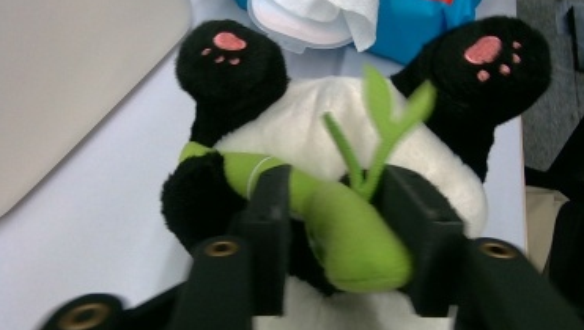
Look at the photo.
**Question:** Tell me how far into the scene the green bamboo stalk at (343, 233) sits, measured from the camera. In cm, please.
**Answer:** The camera is 8.8 cm from the green bamboo stalk at (343, 233).

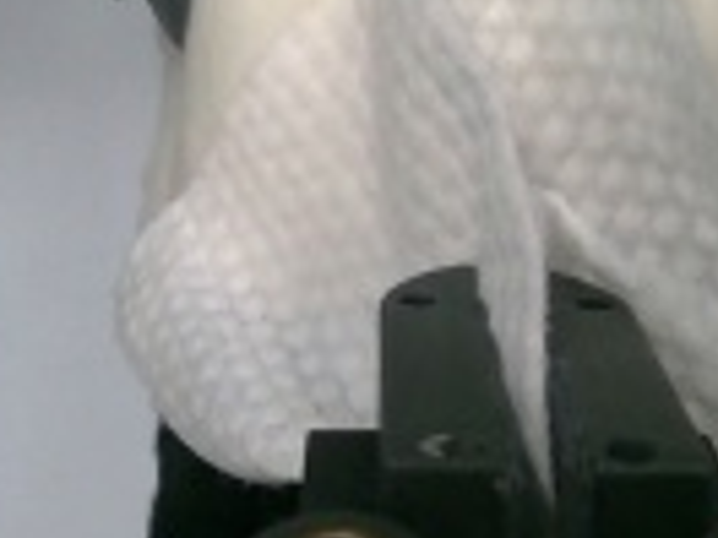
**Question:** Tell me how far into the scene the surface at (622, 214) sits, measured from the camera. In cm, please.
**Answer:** The camera is 11.0 cm from the surface at (622, 214).

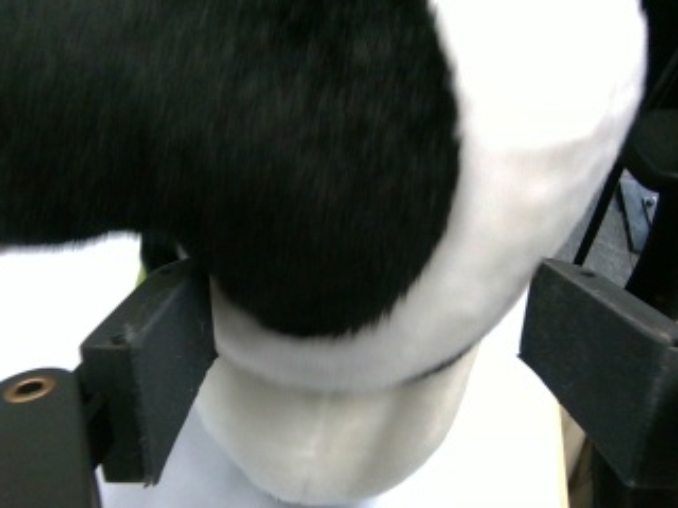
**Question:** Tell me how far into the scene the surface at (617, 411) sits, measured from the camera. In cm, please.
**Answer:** The camera is 7.5 cm from the surface at (617, 411).

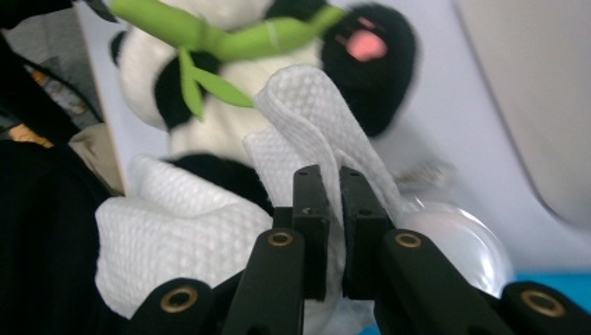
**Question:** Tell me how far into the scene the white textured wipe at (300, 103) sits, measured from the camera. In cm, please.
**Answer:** The camera is 11.7 cm from the white textured wipe at (300, 103).

